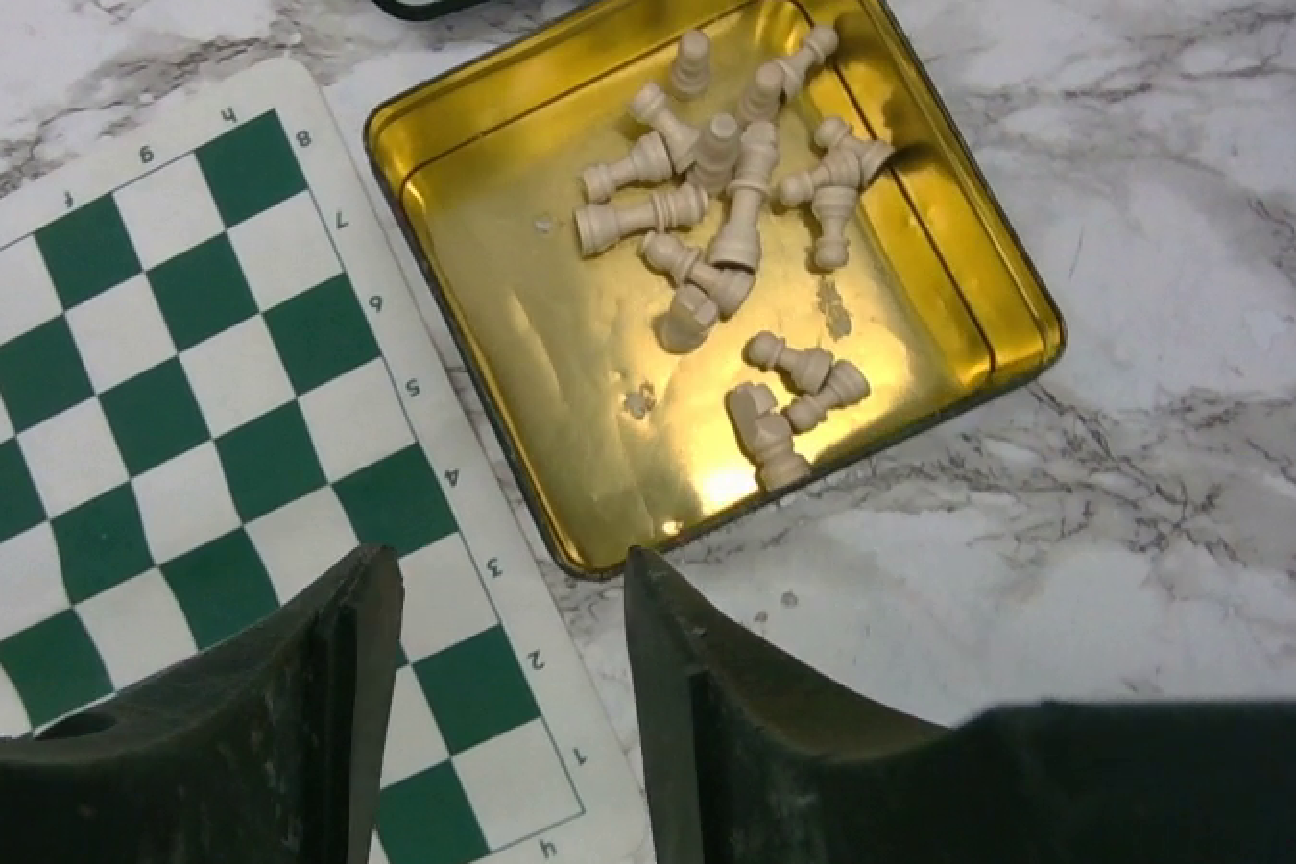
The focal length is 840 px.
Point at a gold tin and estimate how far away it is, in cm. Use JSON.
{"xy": [937, 312], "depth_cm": 29.9}
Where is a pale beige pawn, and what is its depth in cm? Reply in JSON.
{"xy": [763, 427], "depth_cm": 28.7}
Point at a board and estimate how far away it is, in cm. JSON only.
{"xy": [77, 425], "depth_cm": 32.8}
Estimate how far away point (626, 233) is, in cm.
30.4
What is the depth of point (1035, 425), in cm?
29.8
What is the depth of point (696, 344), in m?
0.30
